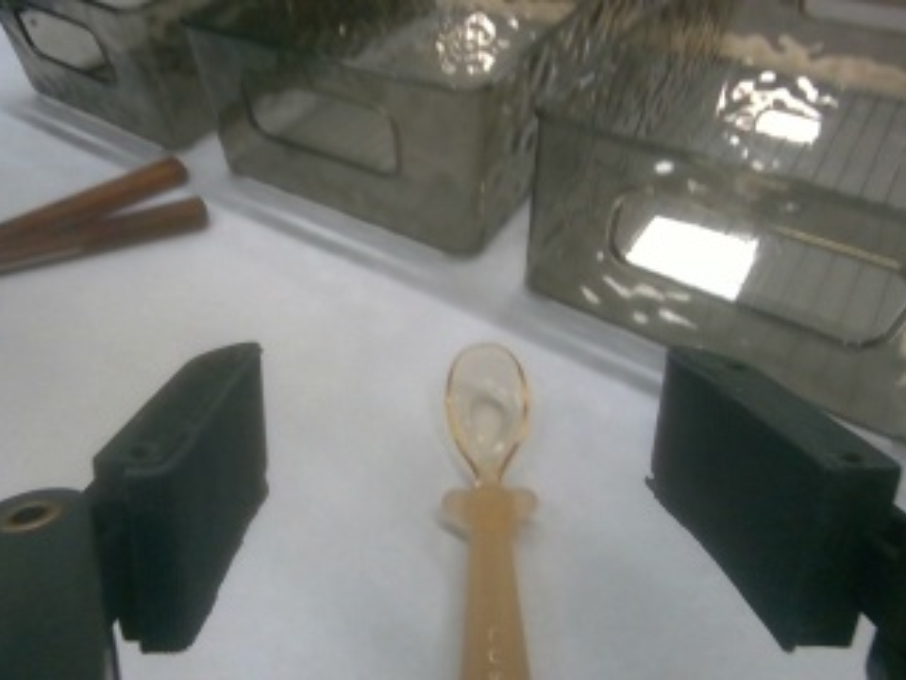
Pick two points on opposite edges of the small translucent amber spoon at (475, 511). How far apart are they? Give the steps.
Actual size ≈ 2.7 cm
Opposite edges: (443, 511), (533, 511)
Size in the image = 533 - 443 = 90 px
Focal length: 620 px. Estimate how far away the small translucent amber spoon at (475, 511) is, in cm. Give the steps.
Distance from the camera = focal length · actual size / size in the image = 620 · 2.7 / 90 = 18.6 cm
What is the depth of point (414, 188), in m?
0.25
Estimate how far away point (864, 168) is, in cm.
29.9
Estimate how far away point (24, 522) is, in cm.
6.5
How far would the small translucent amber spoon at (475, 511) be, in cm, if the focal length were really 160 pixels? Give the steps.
Distance from the camera = focal length · actual size / size in the image = 160 · 2.7 / 90 = 4.8 cm
